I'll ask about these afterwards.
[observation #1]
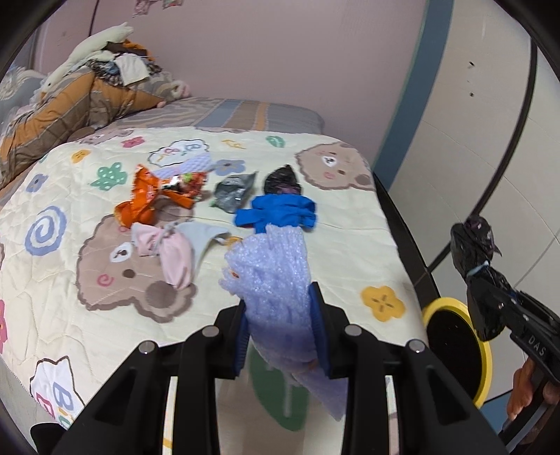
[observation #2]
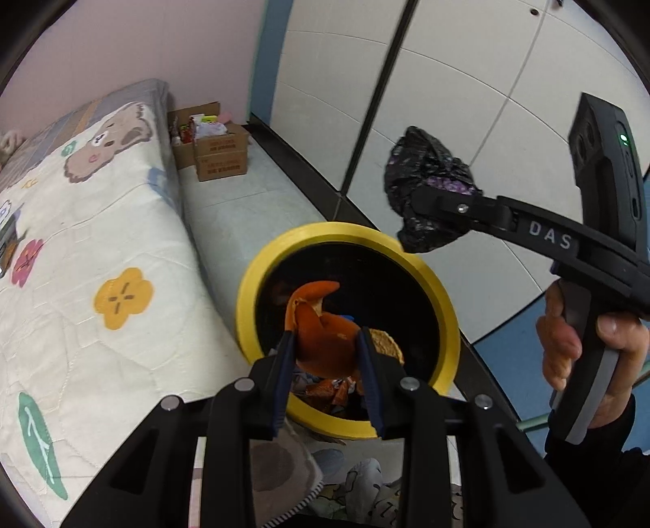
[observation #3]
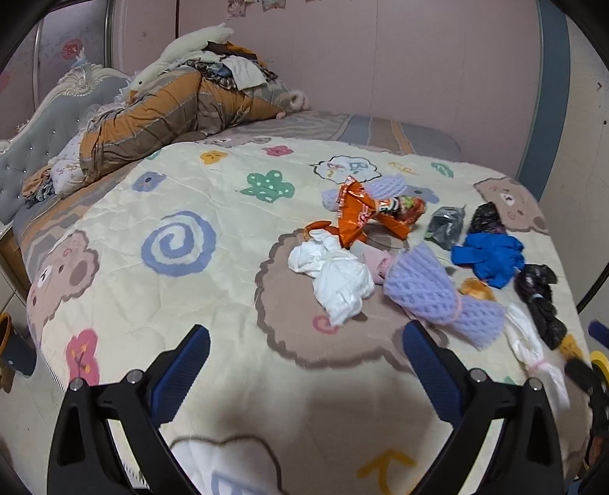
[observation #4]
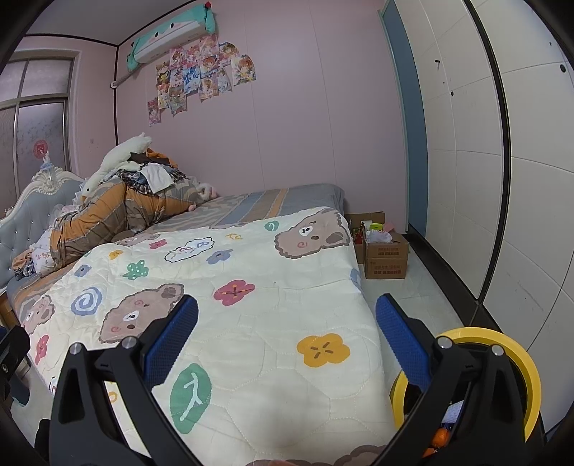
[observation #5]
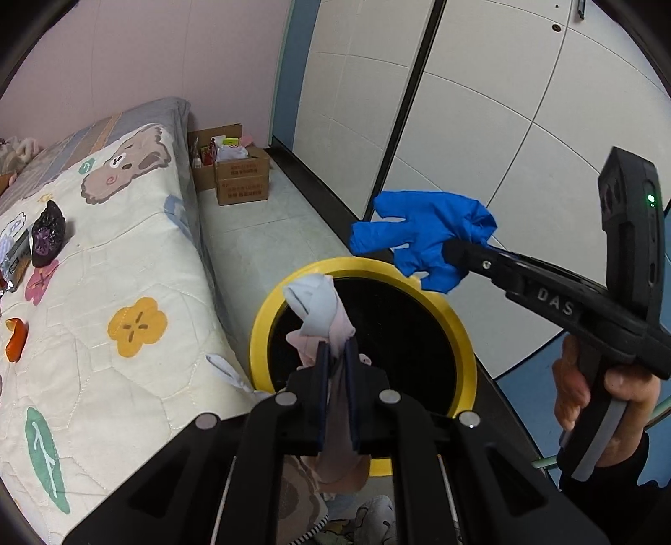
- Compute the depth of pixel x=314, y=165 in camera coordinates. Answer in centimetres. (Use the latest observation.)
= 121.5
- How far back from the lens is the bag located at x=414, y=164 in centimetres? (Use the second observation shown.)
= 14.4
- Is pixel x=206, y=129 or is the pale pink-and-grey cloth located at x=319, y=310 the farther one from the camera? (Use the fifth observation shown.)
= pixel x=206, y=129
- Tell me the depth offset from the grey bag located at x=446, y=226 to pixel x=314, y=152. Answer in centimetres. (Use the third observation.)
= 29.8
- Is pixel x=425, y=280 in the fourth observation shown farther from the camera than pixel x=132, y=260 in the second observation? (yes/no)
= yes
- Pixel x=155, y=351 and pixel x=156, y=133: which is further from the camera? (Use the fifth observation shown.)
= pixel x=156, y=133
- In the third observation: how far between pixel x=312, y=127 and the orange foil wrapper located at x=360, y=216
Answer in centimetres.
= 97.1
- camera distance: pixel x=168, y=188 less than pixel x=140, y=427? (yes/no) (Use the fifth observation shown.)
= no
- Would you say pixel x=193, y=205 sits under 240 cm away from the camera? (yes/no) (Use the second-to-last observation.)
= yes
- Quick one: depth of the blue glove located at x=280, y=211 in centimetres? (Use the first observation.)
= 29.5
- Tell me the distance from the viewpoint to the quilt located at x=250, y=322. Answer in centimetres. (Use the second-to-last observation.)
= 31.8
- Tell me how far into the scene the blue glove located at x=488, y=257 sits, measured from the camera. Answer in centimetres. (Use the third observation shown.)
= 24.4
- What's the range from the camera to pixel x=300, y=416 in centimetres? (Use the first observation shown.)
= 14.1
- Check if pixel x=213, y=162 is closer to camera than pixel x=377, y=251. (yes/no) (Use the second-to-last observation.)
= no
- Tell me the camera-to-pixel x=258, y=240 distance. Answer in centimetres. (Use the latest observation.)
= 113.0
